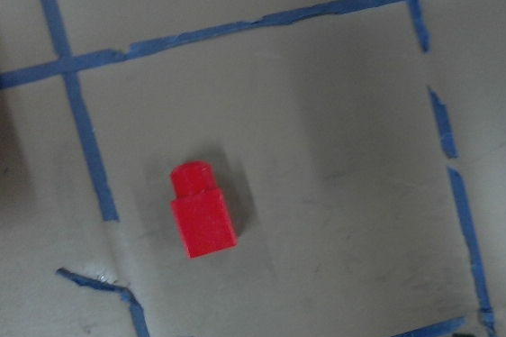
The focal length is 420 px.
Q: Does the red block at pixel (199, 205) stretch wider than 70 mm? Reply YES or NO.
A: NO.
